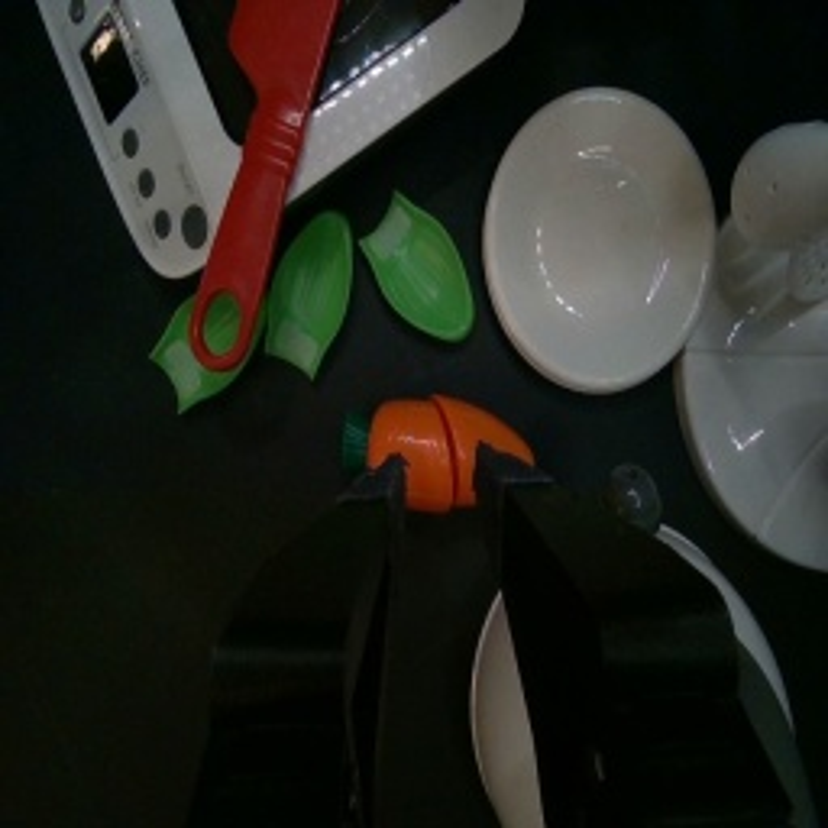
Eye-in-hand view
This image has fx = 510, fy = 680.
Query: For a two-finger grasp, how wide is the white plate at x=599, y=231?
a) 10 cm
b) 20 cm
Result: a
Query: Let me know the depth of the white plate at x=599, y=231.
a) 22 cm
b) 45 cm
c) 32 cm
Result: a
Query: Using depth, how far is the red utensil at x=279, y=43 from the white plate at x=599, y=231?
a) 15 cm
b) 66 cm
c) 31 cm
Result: a
